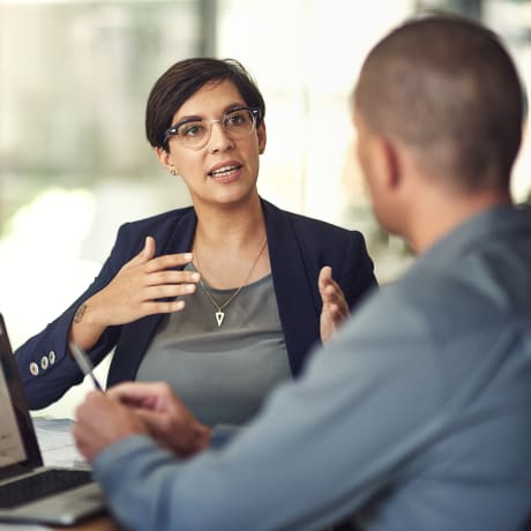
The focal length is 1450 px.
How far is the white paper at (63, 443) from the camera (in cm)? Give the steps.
Opposite edges: (33, 417), (88, 468)
Physical span ≈ 8.9 cm
Apparent span = √((88 − 33)² + (468 − 417)²) = 75 px
Depth = focal length × physical span / apparent span = 1450 × 8.9 / 75 = 172.1 cm
